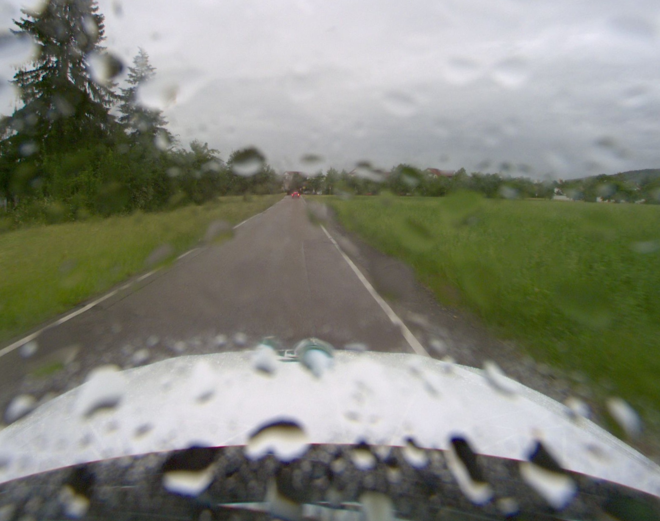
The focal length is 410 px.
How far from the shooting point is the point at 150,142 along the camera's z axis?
32.3 meters

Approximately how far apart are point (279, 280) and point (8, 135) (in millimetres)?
29765

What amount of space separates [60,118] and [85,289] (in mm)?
29764

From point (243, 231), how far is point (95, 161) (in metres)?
18.1

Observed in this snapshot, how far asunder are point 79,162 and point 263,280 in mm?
23106

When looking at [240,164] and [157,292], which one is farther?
[240,164]

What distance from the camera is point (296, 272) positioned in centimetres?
828

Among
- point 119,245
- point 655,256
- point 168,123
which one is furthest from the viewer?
point 168,123

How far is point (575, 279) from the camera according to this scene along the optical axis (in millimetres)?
6021

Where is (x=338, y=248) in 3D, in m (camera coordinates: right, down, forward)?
(0.19, -0.36, 11.97)

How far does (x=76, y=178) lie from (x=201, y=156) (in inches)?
969

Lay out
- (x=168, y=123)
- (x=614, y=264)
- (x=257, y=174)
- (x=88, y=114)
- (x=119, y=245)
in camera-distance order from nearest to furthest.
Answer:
(x=614, y=264) < (x=119, y=245) < (x=88, y=114) < (x=168, y=123) < (x=257, y=174)

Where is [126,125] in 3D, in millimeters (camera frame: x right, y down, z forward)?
(-16476, -10584, 30495)

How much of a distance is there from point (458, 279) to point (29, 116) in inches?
1388

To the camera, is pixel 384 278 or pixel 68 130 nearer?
pixel 384 278

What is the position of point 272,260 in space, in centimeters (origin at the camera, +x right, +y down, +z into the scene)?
(-140, -1, 977)

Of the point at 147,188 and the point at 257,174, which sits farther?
the point at 257,174

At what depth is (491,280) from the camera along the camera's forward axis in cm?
583

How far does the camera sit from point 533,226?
13.1m

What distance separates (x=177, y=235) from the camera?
38.8ft

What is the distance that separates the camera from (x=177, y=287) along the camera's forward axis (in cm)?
680

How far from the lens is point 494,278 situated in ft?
20.2

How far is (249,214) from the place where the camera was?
29739mm
